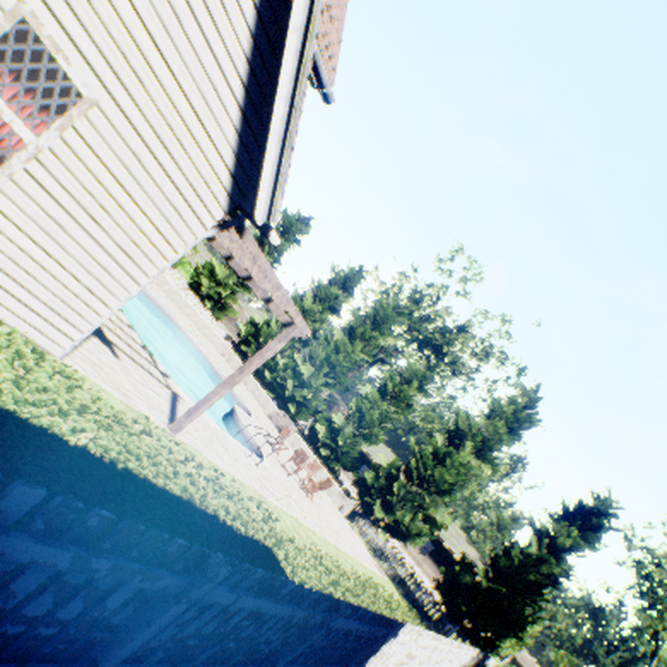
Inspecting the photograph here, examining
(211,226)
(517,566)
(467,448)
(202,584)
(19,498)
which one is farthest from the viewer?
(467,448)

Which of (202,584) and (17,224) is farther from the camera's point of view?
(17,224)

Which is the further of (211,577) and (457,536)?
(457,536)

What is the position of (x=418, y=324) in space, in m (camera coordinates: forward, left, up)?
(50.83, -7.39, 0.48)

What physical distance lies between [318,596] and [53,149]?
5175 mm

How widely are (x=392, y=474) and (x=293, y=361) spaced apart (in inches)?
446

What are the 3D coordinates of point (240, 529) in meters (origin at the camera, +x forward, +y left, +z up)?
(8.99, 1.62, -3.41)

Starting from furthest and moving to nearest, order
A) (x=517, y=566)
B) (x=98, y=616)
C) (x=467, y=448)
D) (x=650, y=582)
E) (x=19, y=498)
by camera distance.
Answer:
(x=650, y=582)
(x=467, y=448)
(x=517, y=566)
(x=98, y=616)
(x=19, y=498)

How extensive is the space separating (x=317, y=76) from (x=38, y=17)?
412 centimetres

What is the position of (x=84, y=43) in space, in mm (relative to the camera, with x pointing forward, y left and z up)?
(5417, 2389, 2712)

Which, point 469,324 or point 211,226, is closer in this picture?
point 211,226

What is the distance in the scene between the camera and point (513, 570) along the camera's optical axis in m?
29.2

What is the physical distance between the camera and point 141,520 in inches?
207

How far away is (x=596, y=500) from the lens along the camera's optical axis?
29331 mm

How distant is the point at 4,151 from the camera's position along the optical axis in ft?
18.8

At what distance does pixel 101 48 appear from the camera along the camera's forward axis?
218 inches

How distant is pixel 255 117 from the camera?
698cm

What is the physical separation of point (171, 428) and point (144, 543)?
7631 millimetres

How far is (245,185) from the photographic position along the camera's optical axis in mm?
7446

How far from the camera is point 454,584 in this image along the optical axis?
29.3m

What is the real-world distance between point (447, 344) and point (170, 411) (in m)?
41.8

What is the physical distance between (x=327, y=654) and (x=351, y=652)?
864mm

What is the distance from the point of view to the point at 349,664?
703cm
